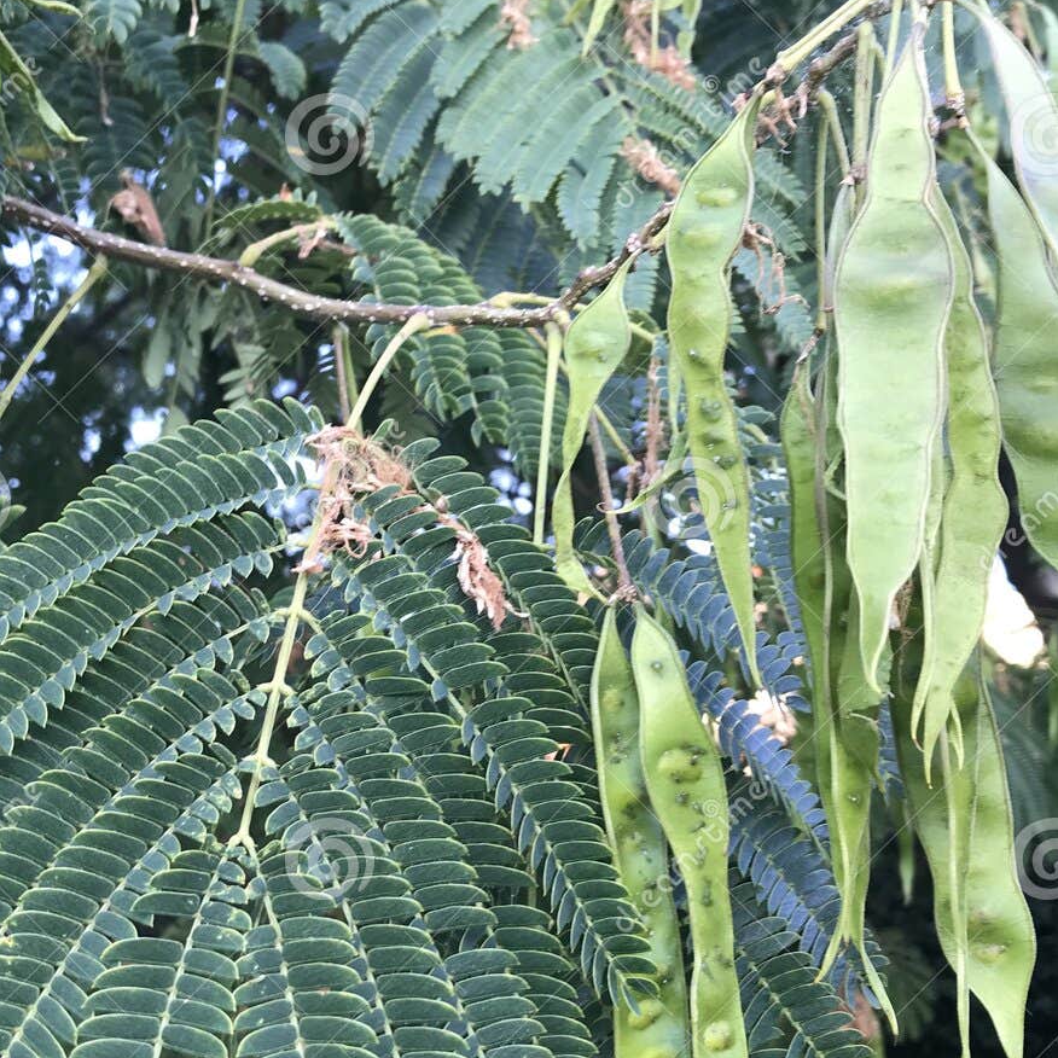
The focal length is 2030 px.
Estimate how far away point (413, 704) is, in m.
0.337
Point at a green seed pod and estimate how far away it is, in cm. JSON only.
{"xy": [652, 1036], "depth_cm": 32.5}
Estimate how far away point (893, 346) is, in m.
0.271
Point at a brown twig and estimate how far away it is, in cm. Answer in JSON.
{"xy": [371, 304], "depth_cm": 41.3}
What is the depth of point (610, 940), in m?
0.325
